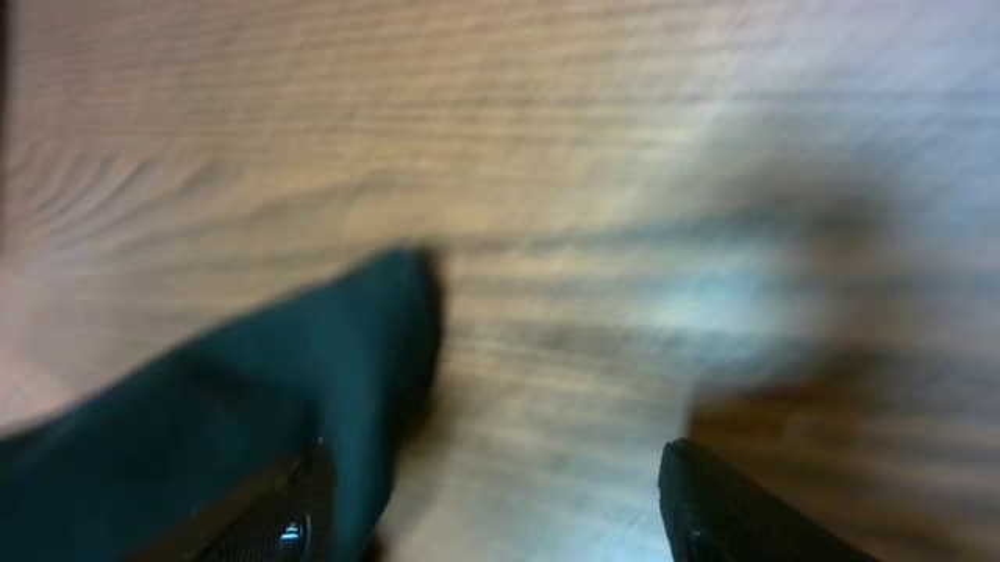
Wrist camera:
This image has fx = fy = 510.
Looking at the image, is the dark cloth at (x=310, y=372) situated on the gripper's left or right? Left
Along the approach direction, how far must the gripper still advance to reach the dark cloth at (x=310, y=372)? 0.054 meters
